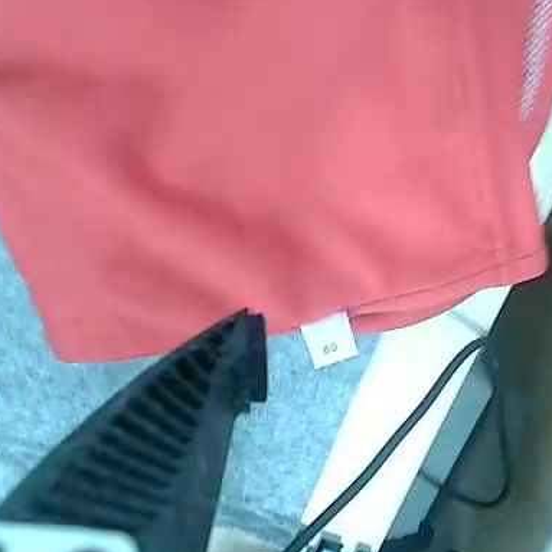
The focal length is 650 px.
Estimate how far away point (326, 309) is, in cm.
22.7
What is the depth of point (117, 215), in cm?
21.3
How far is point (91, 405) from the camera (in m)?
0.264
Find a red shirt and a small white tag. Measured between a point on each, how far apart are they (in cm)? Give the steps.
Red shirt: pixel (242, 90), depth: about 21.0 cm
Small white tag: pixel (327, 337), depth: about 23.6 cm
Offset across the image: about 8.8 cm
Depth offset = 23.6 - 21.0 = 2.6 cm
Straight-line distance = sqrt(offset across the image^2 + depth offset^2) = sqrt(8.8^2 + 2.6^2) = 9.2 cm
